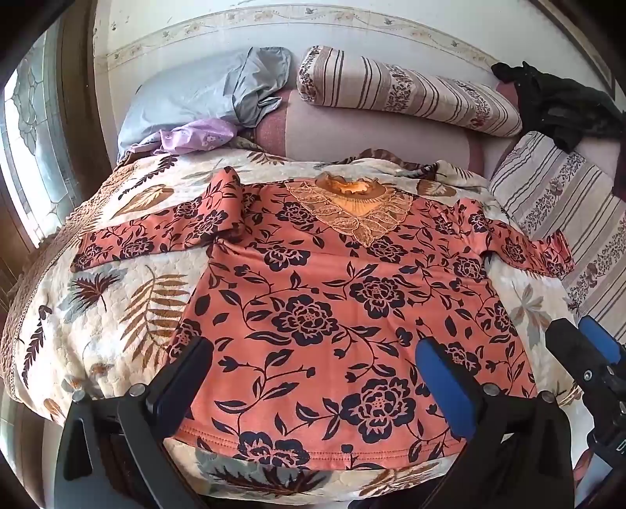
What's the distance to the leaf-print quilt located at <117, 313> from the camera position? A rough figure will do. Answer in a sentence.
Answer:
The photo places the leaf-print quilt located at <117, 313> at a depth of 249mm.
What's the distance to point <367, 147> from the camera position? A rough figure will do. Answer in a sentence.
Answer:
The photo places point <367, 147> at a depth of 635mm.
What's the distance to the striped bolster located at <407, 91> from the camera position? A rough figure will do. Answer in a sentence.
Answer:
The photo places the striped bolster located at <407, 91> at a depth of 469mm.
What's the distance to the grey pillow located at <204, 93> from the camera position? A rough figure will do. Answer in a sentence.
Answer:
The photo places the grey pillow located at <204, 93> at a depth of 559mm.
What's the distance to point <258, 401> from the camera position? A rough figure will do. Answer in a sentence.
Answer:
The photo places point <258, 401> at a depth of 206mm.
